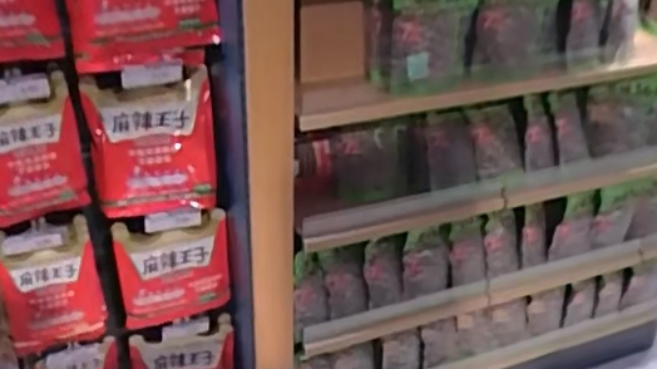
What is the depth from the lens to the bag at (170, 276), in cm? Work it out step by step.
Opposite edges: (119, 277), (228, 262)
Physical size parallel to the image plane ≈ 24.5 cm
Apparent size = √((228 - 119)² + (277 - 262)²) = 110 px
Focal length ≈ 700 px
Depth = focal length × physical size / apparent size = 700 × 24.5 / 110 = 155.9 cm
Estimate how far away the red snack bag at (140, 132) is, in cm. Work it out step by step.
Opposite edges: (102, 74), (117, 218)
Physical size parallel to the image plane ≈ 29.9 cm
Apparent size = √((117 - 102)² + (218 - 74)²) = 145 px
Depth = focal length × physical size / apparent size = 700 × 29.9 / 145 = 144.3 cm
